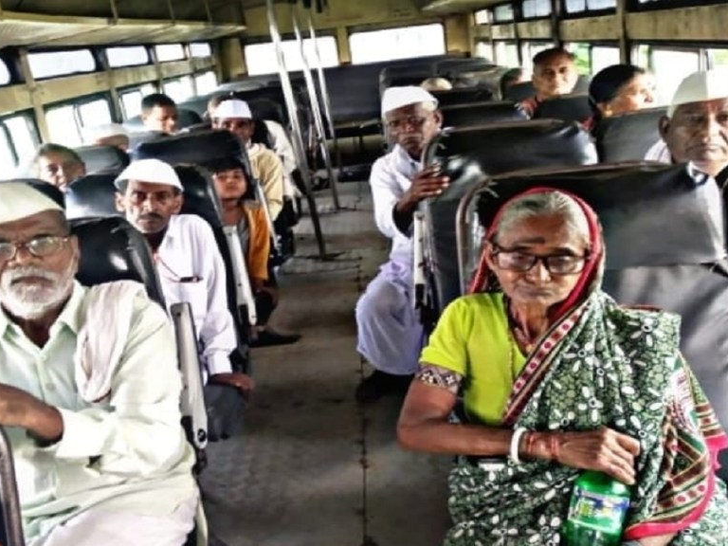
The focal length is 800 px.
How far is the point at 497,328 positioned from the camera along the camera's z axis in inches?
70.0

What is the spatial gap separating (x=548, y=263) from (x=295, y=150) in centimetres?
543

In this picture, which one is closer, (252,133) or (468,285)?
(468,285)

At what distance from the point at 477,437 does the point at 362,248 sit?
5020mm

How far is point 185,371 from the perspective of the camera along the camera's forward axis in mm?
2208

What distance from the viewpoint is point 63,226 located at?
1.93 metres

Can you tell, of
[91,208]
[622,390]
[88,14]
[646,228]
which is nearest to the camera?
[622,390]

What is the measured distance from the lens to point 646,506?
5.28 feet

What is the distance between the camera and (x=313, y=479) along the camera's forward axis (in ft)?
10.2

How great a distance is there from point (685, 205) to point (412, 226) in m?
1.58

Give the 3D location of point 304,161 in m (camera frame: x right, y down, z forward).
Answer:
(-0.49, -0.92, 6.58)

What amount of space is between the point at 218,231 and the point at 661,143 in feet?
5.94

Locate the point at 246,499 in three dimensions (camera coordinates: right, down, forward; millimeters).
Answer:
(-446, 862, 3011)

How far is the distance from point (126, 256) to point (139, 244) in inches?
2.6

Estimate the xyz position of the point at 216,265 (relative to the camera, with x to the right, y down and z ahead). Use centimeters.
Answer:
(-58, -3, 312)

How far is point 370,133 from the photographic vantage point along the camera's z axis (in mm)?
13260

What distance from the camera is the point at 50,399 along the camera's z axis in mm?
1847

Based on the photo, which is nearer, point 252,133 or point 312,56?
point 252,133

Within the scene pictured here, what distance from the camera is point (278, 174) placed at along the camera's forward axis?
5.39 m

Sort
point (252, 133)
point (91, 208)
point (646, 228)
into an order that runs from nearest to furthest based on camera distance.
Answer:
1. point (646, 228)
2. point (91, 208)
3. point (252, 133)

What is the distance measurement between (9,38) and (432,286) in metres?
4.10

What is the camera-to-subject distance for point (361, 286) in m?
5.64
